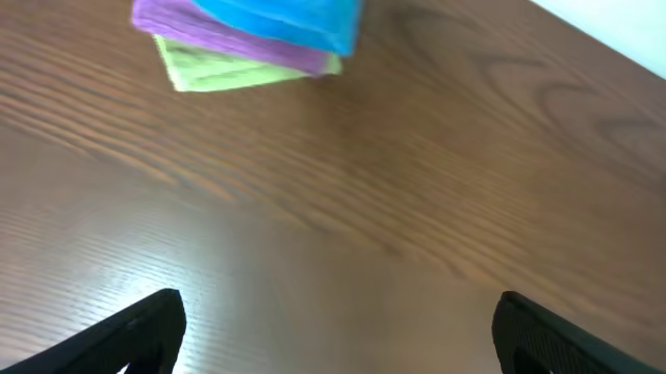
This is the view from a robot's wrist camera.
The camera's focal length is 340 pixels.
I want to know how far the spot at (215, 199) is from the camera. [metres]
0.330 m, roughly.
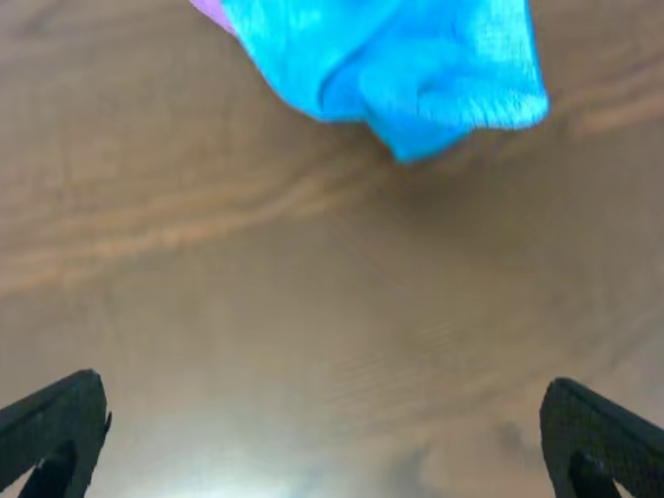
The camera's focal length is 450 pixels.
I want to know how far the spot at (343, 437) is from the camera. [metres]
0.300 m, roughly.
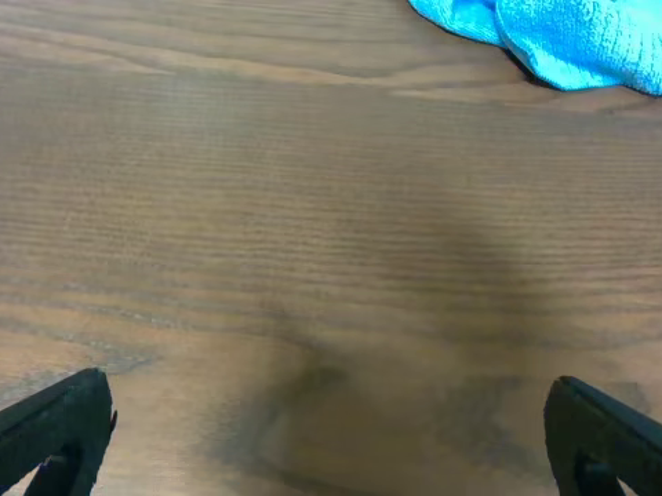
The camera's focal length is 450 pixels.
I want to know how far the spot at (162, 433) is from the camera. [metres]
0.173 m, roughly.
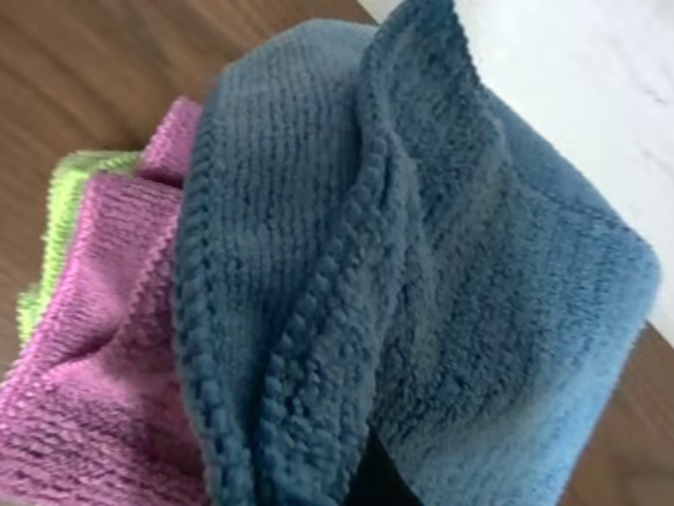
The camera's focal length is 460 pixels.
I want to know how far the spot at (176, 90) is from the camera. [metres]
0.199 m, roughly.
